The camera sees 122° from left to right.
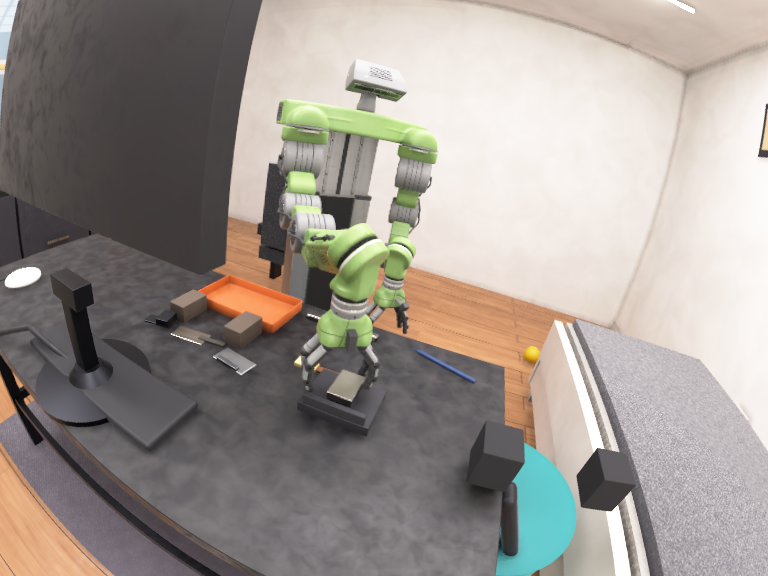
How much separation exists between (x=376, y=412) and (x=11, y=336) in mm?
890

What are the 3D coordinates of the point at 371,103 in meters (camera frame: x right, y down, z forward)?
(-0.039, -0.574, 1.018)

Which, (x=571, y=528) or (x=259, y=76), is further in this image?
(x=259, y=76)

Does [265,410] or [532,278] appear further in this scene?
[532,278]

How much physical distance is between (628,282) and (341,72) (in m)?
3.676

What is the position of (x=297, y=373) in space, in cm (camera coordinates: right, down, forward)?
(-18.2, 18.0, 72.6)

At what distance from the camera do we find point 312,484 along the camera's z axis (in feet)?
1.594

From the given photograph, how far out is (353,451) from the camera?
56.6 cm

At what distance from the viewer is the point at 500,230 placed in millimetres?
3365

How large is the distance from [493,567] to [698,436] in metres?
1.188

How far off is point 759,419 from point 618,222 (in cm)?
238.8

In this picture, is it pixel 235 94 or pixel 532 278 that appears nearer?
pixel 235 94

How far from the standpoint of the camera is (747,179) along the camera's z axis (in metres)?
1.439

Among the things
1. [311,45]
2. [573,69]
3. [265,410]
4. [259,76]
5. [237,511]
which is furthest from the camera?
[259,76]

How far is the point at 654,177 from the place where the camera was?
8.883ft

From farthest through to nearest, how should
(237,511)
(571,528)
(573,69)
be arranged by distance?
(573,69)
(571,528)
(237,511)

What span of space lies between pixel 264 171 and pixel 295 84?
1064 millimetres

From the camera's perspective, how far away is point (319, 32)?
10.267ft

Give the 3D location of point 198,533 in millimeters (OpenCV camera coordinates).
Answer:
(-247, 327, 356)

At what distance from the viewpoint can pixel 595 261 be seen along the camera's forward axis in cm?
317.2

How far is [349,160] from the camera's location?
3.963 ft

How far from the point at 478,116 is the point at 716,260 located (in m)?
2.408

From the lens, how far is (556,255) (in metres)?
3.277
